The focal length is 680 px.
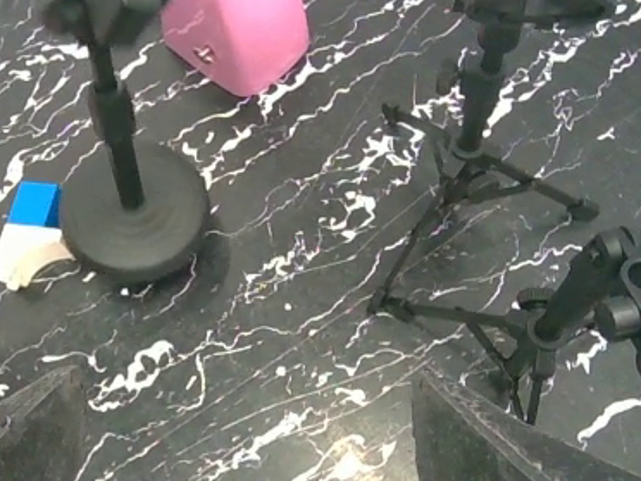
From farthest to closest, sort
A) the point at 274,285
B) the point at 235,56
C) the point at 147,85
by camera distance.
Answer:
the point at 147,85 → the point at 235,56 → the point at 274,285

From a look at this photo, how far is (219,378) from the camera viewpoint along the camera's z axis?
0.474m

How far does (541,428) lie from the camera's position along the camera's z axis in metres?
0.453

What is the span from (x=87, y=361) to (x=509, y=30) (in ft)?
1.157

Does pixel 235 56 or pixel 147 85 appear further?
pixel 147 85

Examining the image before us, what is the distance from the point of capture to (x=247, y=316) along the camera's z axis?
495mm

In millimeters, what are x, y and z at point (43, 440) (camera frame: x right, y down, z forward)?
(-50, 36, 114)

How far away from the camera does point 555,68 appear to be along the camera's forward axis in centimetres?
58.4

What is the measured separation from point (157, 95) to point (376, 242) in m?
0.234

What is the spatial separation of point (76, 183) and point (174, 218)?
0.258ft

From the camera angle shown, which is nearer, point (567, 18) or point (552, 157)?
point (567, 18)

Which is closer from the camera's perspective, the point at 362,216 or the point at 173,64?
the point at 362,216

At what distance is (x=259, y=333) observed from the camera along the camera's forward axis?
488 millimetres

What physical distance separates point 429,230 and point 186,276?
187 millimetres

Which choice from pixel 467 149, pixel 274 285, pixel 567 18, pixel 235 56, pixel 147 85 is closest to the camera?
pixel 567 18

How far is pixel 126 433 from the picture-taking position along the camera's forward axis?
45.8 centimetres

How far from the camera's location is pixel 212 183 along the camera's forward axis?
54.7 cm

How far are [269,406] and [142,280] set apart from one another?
4.99 inches

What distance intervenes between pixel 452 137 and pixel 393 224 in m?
0.093

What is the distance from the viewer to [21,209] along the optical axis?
50.3 cm

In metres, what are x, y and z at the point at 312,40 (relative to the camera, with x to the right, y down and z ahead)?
(-0.008, -0.174, 0.608)

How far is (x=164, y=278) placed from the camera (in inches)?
20.12

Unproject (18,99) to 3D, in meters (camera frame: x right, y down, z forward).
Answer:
(-0.273, -0.128, 0.595)
